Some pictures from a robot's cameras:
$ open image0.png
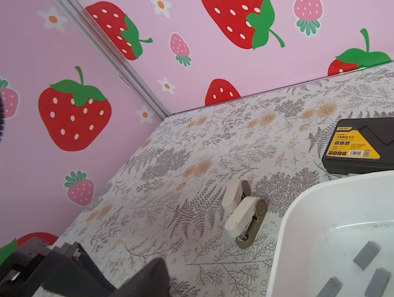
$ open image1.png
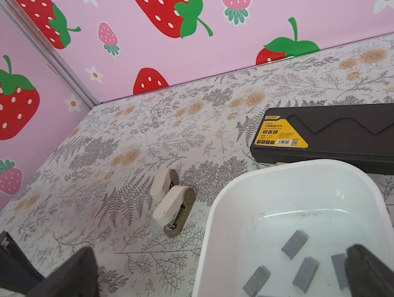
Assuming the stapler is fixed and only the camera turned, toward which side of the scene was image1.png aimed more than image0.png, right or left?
Right
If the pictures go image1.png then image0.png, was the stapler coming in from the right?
No
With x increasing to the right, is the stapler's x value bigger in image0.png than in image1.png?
Yes
